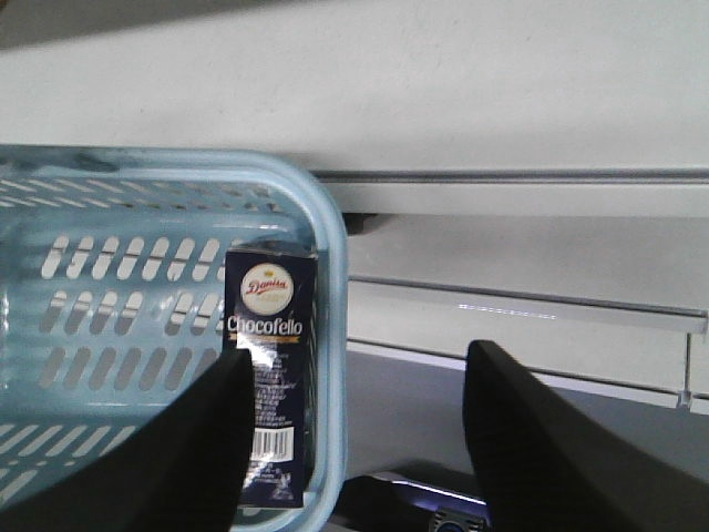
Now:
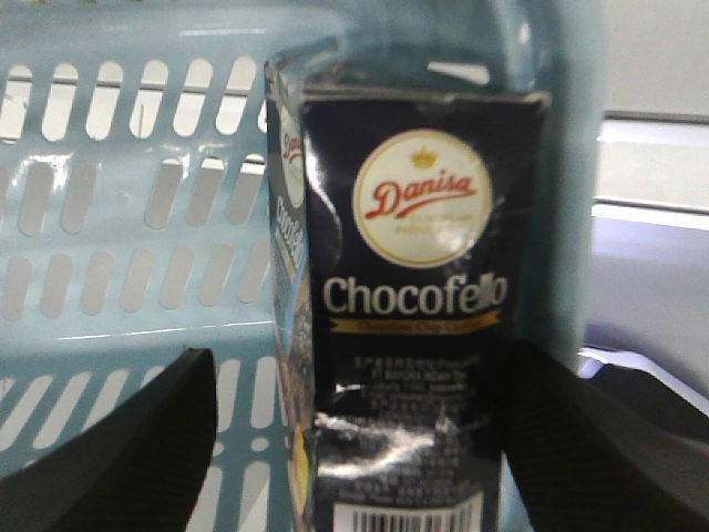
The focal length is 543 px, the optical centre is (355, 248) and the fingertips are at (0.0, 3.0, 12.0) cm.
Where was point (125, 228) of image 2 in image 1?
[152, 334]
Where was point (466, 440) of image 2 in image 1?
[281, 393]
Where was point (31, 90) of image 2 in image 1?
[116, 251]
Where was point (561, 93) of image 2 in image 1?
[328, 261]
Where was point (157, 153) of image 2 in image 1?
[180, 290]
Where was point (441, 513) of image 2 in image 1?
[271, 431]
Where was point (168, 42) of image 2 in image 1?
[197, 229]
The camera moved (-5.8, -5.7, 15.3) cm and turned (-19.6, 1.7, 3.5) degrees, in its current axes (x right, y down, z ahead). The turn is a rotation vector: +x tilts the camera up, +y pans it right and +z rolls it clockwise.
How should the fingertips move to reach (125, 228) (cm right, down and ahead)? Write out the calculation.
Same point in image 1: (152, 334)
Lens distortion: small
With the camera's turn undone = (152, 334) rotated by (19.6, -1.7, -3.5) degrees = (133, 159)
Shift in y = 159 − 228 = -69 px
Pixels from centre = 159 − 248 = -89 px
Depth = (focal length × move down − pixels from centre × move ahead) / shift = (543 × (-5.7) − (-89) × 15.3) / (-69) = (-3095.1 − (-1361.7)) / (-69) = -1733.4 / (-69) = 25.1 cm
Right of the camera = (x − centre x) × depth / focal length = (125 − 355) × 25.1 / 543 = -10.6 cm
Down from the camera = (y − centre y) × depth / focal length = (228 − 248) × 25.1 / 543 = -0.9 cm
Offset = (right, down, depth) − fingertips = (-10.6, -0.9, 25.1) − (0.0, 3.0, 12.0) = (-10.6, -3.9, 13.1) cm
Between the fingers? no
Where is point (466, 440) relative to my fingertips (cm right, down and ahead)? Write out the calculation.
Same point in image 1: (281, 393)
Lens distortion: small
With the camera's turn undone = (281, 393) rotated by (19.6, -1.7, -3.5) degrees = (270, 209)
Shift in y = 209 − 440 = -231 px
Pixels from centre = 209 − 248 = -39 px
Depth = (focal length × move down − pixels from centre × move ahead) / shift = (543 × (-5.7) − (-39) × 15.3) / (-231) = (-3095.1 − (-596.7)) / (-231) = -2498.4 / (-231) = 10.8 cm
Right of the camera = (x − centre x) × depth / focal length = (466 − 355) × 10.8 / 543 = 2.2 cm
Down from the camera = (y − centre y) × depth / focal length = (440 − 248) × 10.8 / 543 = 3.8 cm
Offset = (right, down, depth) − fingertips = (2.2, 3.8, 10.8) − (0.0, 3.0, 12.0) = (2.2, 0.8, -1.2) cm
Between the fingers? maybe
